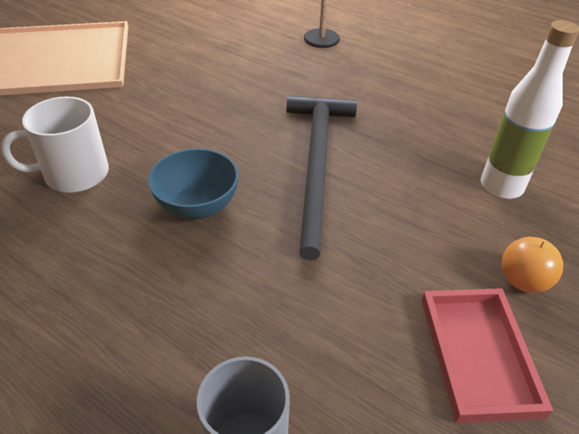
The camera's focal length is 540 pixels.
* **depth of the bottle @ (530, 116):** 65.1 centimetres
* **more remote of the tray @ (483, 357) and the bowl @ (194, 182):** the bowl
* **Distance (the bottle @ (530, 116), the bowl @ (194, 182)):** 43.2 centimetres
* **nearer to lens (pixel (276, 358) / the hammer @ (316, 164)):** pixel (276, 358)
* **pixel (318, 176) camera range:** 72.6 centimetres
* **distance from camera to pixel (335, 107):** 85.2 centimetres
